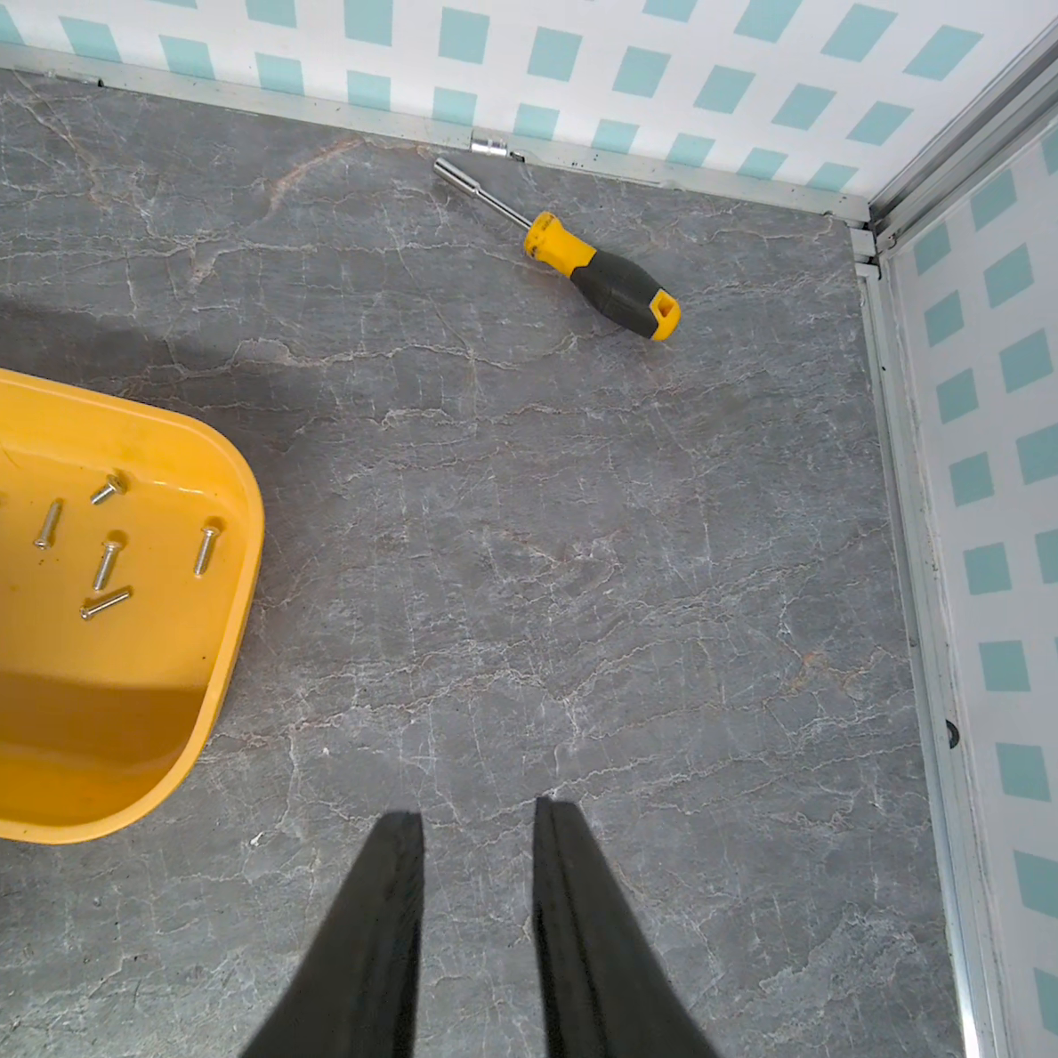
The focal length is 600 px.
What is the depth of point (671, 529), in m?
0.375
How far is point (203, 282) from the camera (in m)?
0.360
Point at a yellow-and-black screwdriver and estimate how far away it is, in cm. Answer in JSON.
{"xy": [613, 283], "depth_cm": 37.8}
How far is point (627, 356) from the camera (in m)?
0.400
